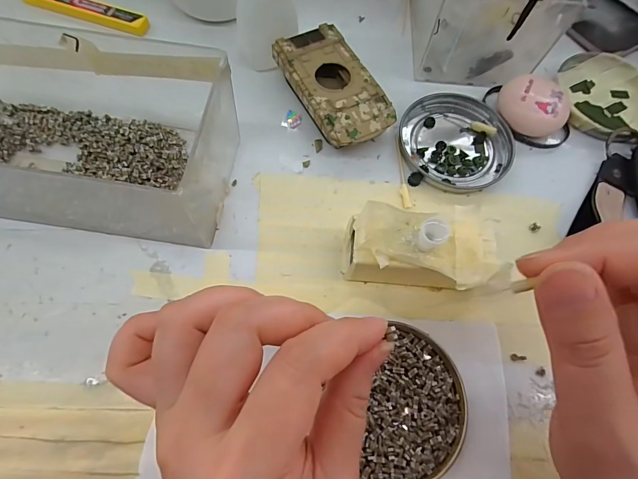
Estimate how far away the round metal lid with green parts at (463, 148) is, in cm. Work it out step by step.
Edges: (398, 141), (514, 141)
Physical size ≈ 8.3 cm
Apparent size = 514 - 398 = 116 px
Focal length ≈ 380 px
Distance = focal length * physical size / apparent size = 380 * 8.3 / 116 = 27.2 cm
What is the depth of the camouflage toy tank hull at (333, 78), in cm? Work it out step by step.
Edges: (297, 34), (370, 139)
Physical size ≈ 9.1 cm
Apparent size = sqrt((370 - 297)^2 + (139 - 34)^2) = 128 px
Distance = focal length * physical size / apparent size = 380 * 9.1 / 128 = 27.0 cm
